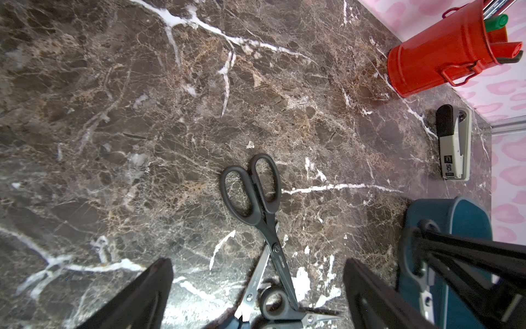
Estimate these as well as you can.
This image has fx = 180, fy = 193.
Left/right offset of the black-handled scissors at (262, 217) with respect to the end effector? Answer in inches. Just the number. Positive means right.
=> 0.2
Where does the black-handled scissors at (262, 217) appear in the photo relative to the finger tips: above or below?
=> above
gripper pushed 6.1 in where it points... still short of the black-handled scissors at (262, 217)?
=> no
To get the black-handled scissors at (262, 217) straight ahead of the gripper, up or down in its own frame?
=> down
